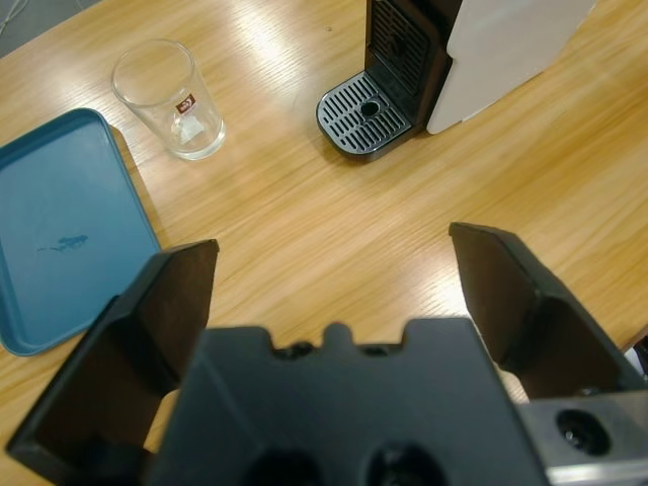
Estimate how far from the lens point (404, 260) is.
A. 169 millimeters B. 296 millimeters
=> B
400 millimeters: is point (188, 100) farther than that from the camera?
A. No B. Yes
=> A
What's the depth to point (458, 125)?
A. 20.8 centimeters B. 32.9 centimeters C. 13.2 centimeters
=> B
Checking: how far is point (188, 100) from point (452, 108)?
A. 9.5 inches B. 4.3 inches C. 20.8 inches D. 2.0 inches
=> A
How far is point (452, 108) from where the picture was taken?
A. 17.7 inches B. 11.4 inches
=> B
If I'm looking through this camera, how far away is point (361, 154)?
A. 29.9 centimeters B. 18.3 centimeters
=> A
